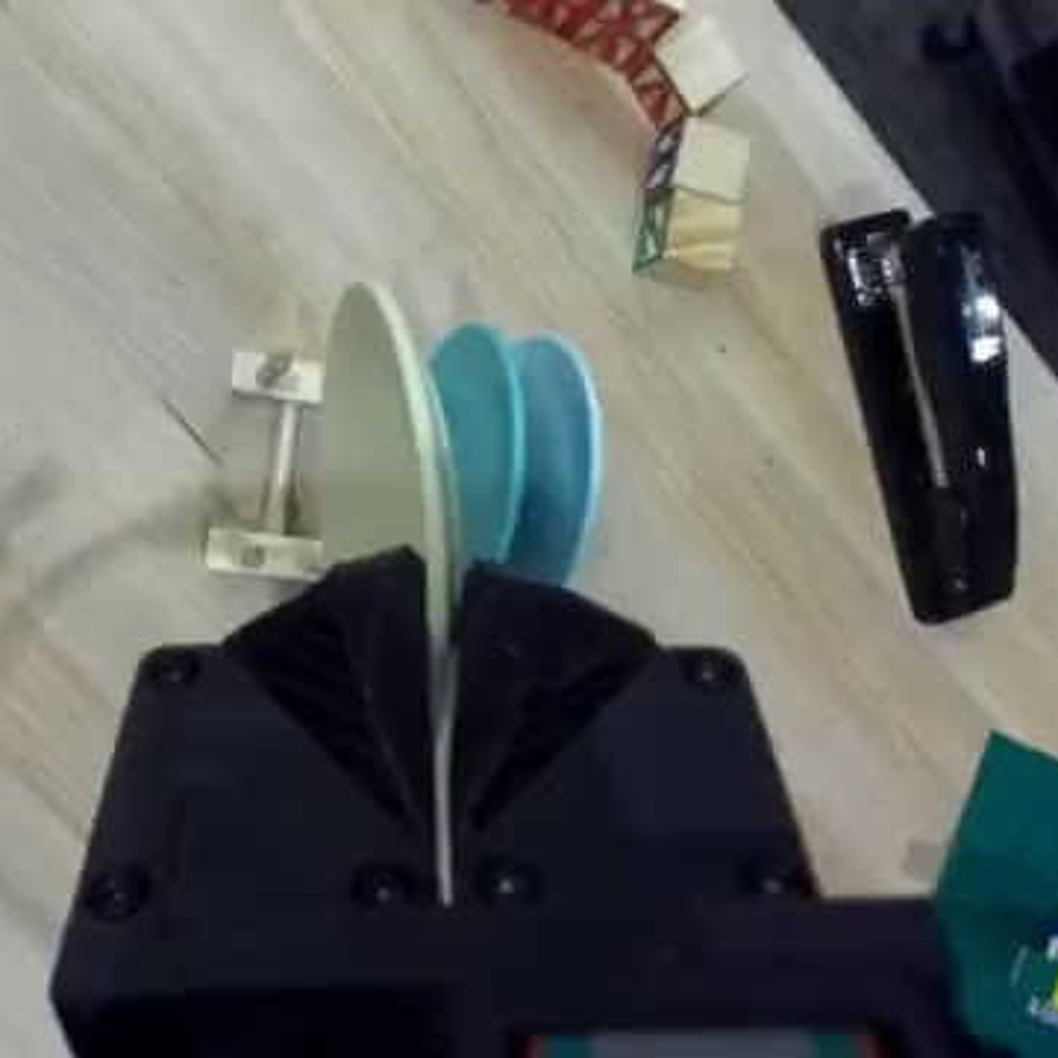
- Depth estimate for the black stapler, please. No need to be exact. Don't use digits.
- seventeen inches
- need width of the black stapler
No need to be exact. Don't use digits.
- two inches
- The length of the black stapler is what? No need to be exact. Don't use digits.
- seven inches
